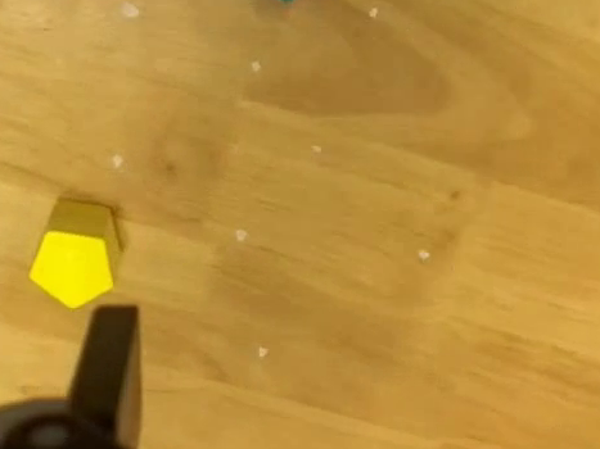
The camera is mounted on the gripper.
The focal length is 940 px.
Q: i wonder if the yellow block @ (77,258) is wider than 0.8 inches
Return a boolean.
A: true
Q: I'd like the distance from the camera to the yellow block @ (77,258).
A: 18.2 inches
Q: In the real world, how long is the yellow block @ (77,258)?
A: 2.1 inches
